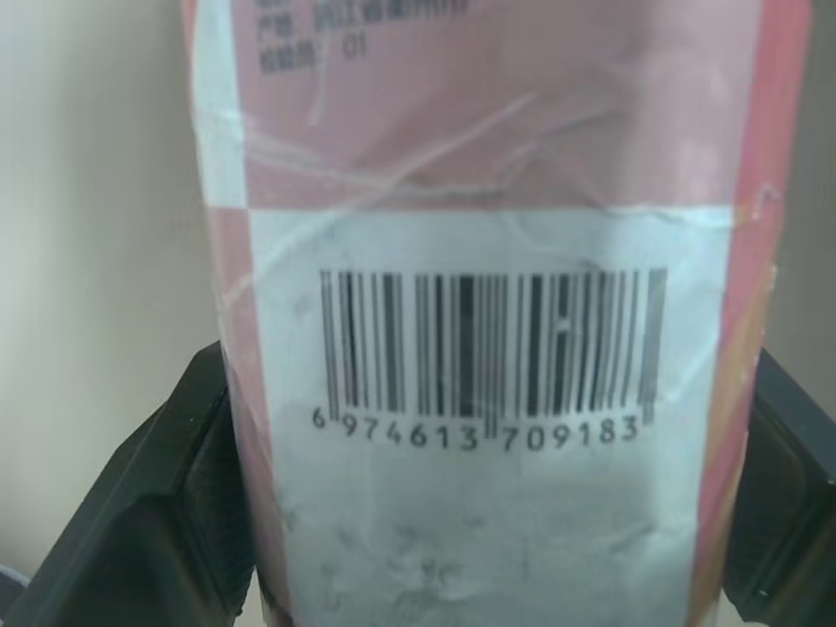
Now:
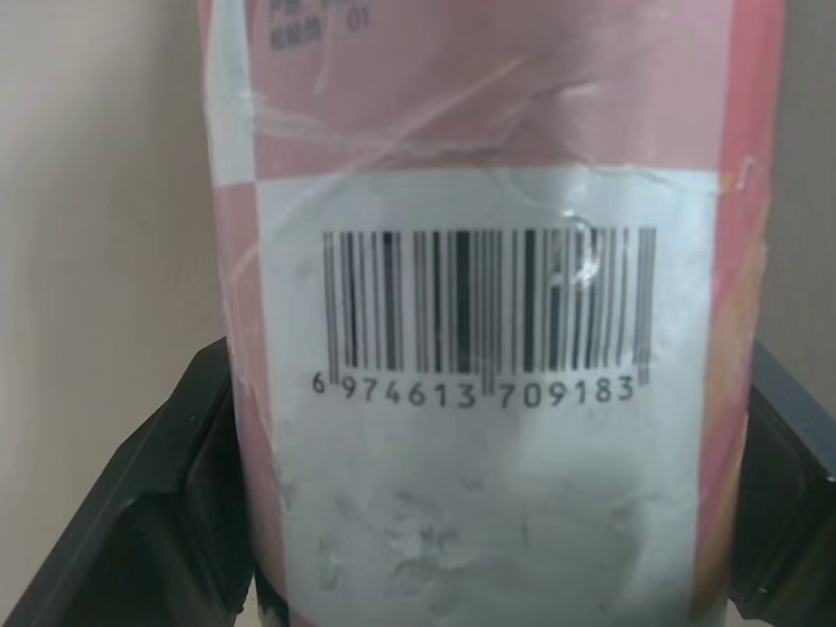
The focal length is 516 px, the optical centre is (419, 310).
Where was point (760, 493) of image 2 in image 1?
on the gripper
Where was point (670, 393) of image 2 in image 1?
moved
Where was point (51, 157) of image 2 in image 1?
[129, 91]
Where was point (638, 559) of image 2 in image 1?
moved
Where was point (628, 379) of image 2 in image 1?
moved
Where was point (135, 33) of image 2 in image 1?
out of view
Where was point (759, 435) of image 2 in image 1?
on the gripper
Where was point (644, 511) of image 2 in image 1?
moved
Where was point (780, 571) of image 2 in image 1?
on the gripper
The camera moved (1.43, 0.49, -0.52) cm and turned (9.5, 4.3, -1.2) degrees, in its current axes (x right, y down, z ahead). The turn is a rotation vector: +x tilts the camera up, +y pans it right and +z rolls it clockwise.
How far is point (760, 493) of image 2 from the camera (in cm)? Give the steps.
Match in image 1: it moves with the camera, so can't triangulate
Depth by eye ~ 6.1 cm
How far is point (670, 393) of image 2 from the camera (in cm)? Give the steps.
Match in image 1: it moved, so can't triangulate
Depth by eye ~ 5.2 cm
